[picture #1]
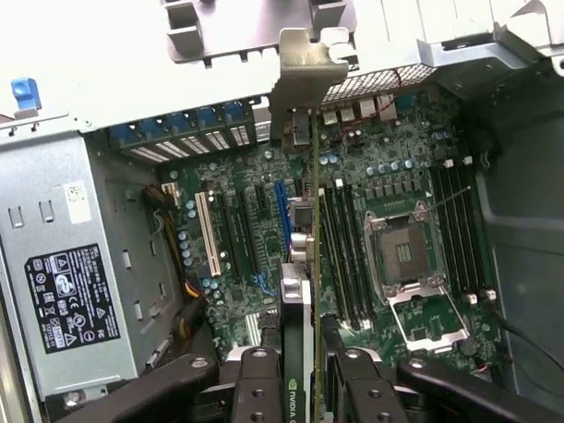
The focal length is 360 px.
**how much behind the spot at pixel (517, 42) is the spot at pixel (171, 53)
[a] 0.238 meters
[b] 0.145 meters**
[b]

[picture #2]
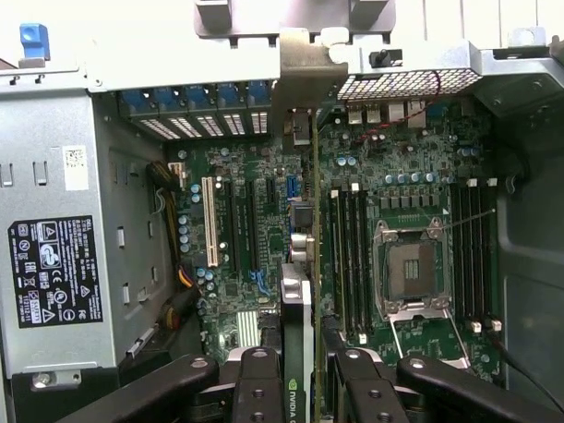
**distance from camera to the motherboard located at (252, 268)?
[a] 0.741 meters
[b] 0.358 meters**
[b]

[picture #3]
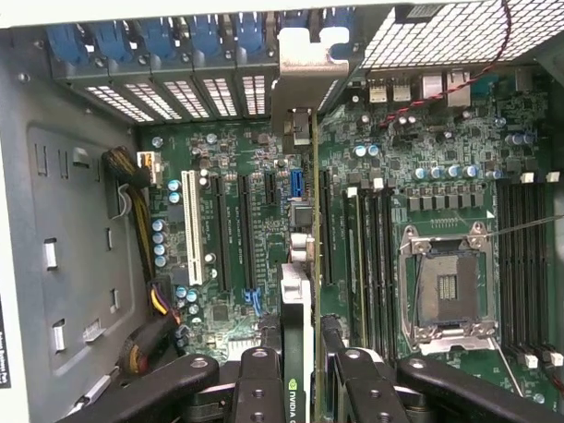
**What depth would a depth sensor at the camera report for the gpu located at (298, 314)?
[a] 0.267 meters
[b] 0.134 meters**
[b]

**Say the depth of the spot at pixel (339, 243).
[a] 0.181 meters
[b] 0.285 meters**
[b]

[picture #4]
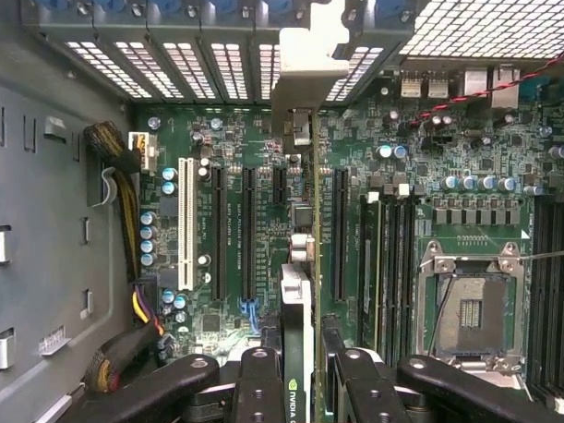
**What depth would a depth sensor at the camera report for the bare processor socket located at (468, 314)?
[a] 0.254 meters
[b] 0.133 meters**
[a]

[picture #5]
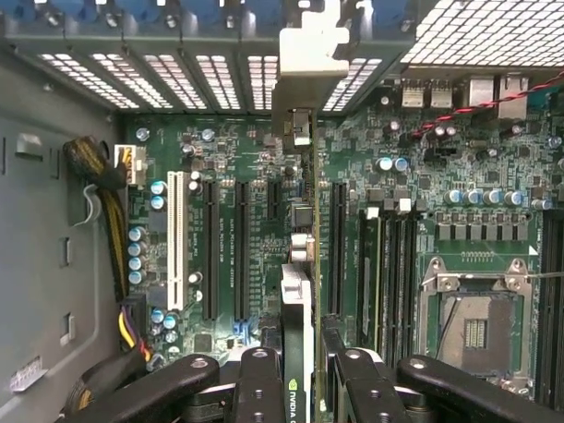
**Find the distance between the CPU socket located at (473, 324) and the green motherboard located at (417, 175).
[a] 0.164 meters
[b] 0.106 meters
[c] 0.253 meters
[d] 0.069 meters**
[b]

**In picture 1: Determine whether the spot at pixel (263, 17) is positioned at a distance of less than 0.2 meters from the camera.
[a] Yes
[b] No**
[b]

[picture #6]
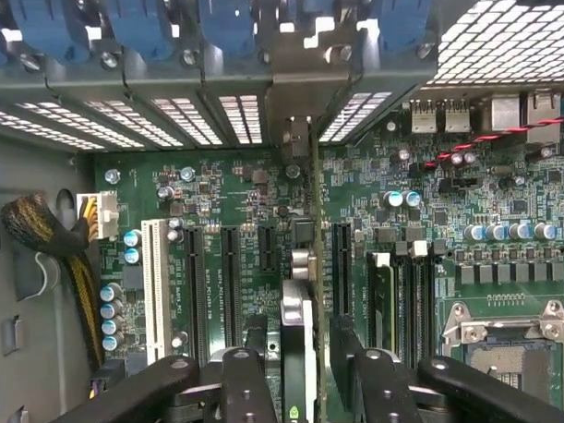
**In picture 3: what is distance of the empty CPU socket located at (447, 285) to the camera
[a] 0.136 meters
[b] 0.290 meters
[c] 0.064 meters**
[b]

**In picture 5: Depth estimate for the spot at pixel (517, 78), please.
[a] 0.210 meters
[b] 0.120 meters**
[a]

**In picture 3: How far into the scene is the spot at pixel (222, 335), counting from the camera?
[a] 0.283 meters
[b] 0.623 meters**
[a]

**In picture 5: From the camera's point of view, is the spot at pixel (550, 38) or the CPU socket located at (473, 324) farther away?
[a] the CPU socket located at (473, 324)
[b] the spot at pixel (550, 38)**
[a]

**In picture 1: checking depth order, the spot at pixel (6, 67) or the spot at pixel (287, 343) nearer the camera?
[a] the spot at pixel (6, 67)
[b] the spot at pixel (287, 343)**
[b]

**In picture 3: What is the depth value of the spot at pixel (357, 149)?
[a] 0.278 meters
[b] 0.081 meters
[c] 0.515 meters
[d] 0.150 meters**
[a]

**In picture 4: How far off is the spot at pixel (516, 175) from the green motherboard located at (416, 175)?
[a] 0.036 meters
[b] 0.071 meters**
[b]

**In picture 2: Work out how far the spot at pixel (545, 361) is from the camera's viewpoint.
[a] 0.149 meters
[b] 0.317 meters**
[b]

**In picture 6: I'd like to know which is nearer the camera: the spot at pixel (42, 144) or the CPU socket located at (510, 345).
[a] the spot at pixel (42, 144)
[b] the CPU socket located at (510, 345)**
[a]

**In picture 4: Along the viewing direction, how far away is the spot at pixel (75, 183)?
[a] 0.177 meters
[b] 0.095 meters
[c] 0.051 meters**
[a]

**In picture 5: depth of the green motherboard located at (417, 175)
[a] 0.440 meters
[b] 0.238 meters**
[b]

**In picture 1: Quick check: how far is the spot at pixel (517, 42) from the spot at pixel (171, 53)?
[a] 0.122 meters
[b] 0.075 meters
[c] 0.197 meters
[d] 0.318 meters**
[d]

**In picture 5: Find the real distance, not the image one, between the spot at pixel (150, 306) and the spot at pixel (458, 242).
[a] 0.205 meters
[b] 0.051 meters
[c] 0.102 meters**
[a]

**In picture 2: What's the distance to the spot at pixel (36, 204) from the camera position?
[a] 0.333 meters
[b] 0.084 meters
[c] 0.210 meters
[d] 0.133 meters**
[c]

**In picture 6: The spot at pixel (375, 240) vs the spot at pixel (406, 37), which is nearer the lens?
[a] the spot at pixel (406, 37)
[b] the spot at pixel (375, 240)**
[a]

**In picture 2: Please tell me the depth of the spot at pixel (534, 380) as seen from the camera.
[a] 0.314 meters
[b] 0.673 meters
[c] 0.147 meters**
[a]

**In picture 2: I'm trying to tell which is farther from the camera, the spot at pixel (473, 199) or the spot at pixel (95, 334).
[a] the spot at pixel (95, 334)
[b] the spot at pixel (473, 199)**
[b]

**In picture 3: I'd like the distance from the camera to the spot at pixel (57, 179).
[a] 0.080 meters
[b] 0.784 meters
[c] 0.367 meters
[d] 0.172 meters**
[d]

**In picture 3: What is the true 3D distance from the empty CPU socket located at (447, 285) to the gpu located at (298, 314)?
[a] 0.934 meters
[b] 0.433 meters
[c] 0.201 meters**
[c]

